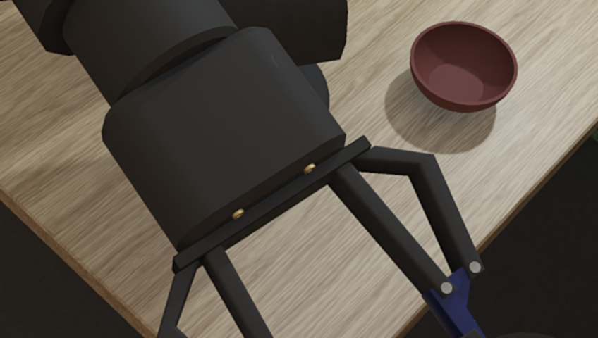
Out of the spot at pixel (319,179) and the spot at pixel (203,277), which one is the farther away?
Answer:
the spot at pixel (203,277)
Judging from the image, how far is the bowl at pixel (462,66) from the spot at pixel (46,156)? No need to be exact.
Answer:
35 cm
Estimate how far from the lens the spot at pixel (135,201) is. No need to be exact.
Answer:
68 cm
Can you tell how far the bowl at pixel (462,66) is from the camera? No need to be exact.
Answer:
77 cm
What's the distance to the spot at pixel (46,156) from the camera position? No need to be exact.
Answer:
70 cm
distance camera the spot at pixel (168,319)
No need to be exact.
Answer:
34 cm
i need the depth for the spot at pixel (406,196)
No need to be exact.
Answer:
70 cm
